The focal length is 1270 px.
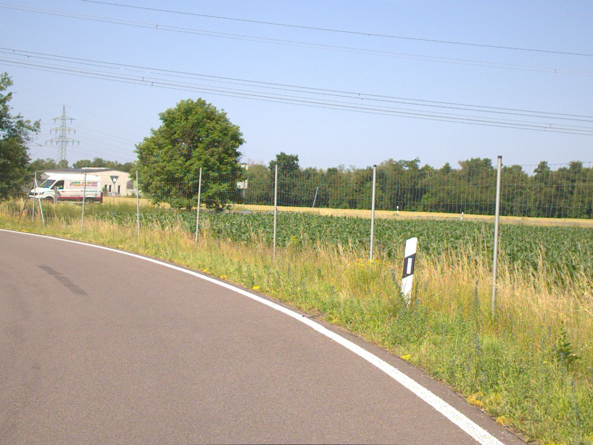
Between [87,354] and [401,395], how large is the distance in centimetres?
380

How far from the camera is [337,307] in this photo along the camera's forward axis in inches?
621

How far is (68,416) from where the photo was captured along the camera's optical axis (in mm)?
8956

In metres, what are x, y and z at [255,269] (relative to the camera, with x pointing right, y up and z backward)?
(-0.71, -0.81, -22.07)

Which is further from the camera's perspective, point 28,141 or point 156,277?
point 28,141

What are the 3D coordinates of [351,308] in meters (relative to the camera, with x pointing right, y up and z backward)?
(0.67, -1.05, -15.55)

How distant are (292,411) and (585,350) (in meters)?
3.37

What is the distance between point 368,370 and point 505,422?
2.64 meters

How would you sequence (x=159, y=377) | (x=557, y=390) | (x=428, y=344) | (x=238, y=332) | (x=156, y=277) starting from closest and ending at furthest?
(x=557, y=390) → (x=159, y=377) → (x=428, y=344) → (x=238, y=332) → (x=156, y=277)

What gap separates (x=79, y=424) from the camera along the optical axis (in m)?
8.62

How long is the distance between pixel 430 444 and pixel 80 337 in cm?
656

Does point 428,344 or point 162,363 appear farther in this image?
point 428,344

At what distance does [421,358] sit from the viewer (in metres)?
11.6

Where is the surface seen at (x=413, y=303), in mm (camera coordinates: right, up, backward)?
(1364, -941, -14796)

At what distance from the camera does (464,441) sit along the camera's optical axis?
26.1ft

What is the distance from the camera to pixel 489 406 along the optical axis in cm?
899

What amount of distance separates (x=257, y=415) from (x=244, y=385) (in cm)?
135

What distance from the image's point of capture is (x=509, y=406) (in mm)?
8732

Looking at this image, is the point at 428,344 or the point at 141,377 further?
the point at 428,344

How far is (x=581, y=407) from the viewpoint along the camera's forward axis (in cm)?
790

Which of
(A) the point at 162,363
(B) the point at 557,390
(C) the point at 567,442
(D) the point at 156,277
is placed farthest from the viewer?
(D) the point at 156,277

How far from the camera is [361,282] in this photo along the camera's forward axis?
60.7 feet

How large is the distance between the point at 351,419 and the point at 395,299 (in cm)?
616
